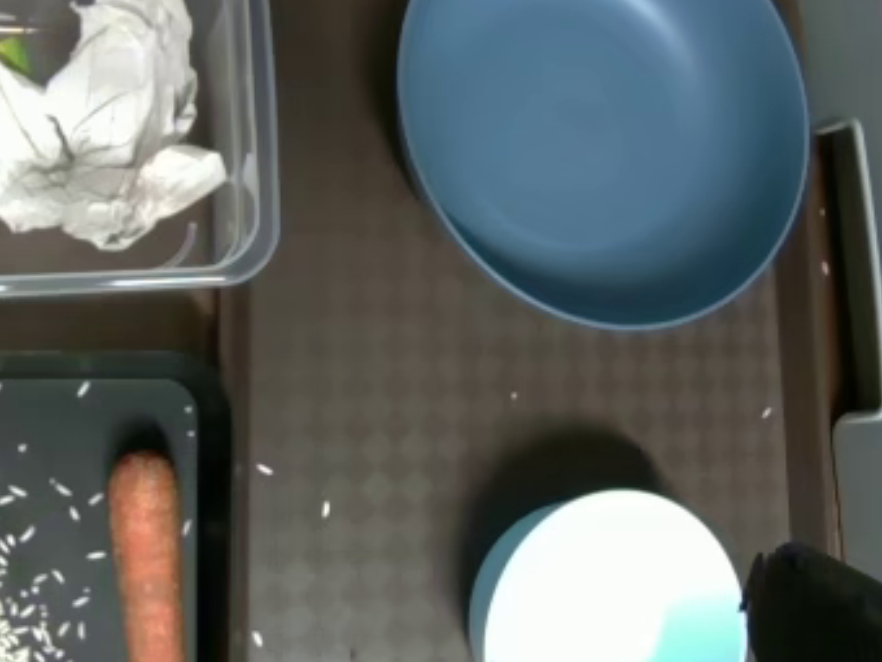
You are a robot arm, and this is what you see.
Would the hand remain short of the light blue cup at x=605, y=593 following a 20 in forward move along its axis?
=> no
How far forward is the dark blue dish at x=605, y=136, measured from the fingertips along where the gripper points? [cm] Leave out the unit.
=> 34.3
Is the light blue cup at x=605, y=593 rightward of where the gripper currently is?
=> yes
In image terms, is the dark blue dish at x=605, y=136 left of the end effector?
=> no
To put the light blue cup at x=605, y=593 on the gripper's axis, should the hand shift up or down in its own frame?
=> down
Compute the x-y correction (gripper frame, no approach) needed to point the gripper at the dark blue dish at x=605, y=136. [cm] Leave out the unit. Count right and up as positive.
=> [12.5, -4.1]
